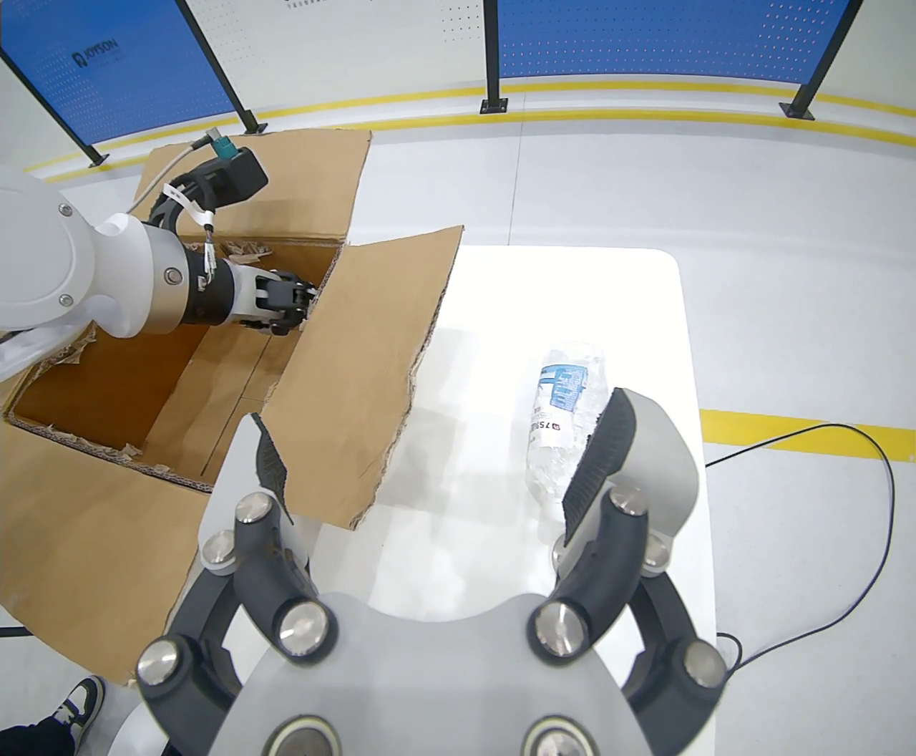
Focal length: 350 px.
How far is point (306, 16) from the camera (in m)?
1.56
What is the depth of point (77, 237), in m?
0.18
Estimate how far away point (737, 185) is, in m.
1.37
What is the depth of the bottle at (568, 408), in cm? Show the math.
Real span ≈ 17.7 cm
Endpoints: (544, 512), (584, 343)
Span in pixels = √((584 − 544)² + (512 − 343)²) = 174 px
Depth = focal length × real span / span in pixels = 350 × 17.7 / 174 = 35.6 cm
